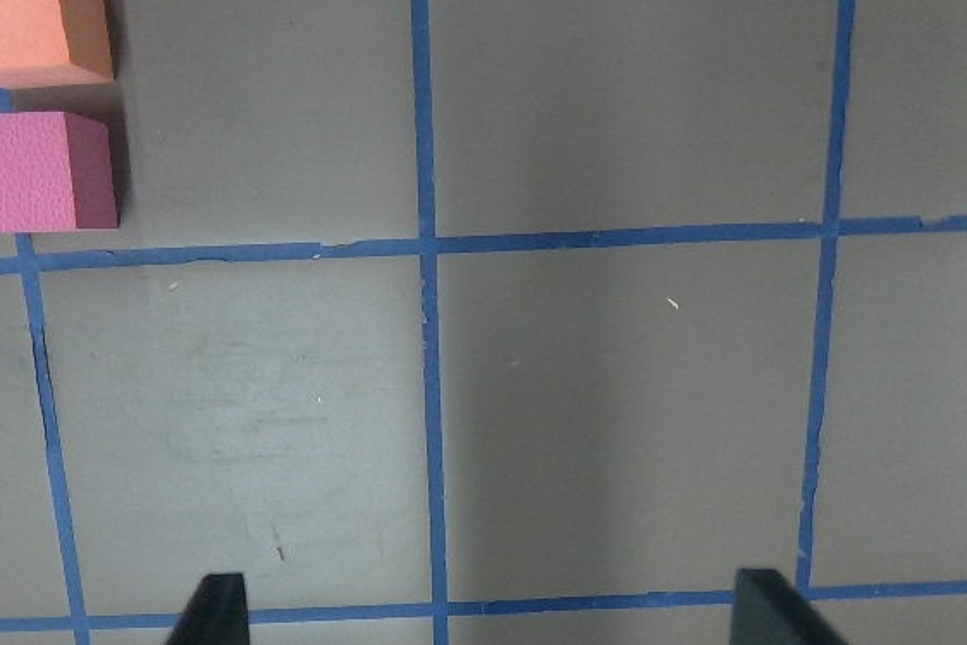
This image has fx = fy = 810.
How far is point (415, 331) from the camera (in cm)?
49.3
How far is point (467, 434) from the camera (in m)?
0.51
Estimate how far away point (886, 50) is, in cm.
45.7
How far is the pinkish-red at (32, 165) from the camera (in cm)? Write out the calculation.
Actual span ≈ 6.0 cm
Endpoints: (30, 113), (36, 233)
Apparent span = √((36 − 30)² + (233 − 113)²) = 120 px
Depth = focal length × actual span ÷ apparent span = 810 × 6.0 ÷ 120 = 40.5 cm
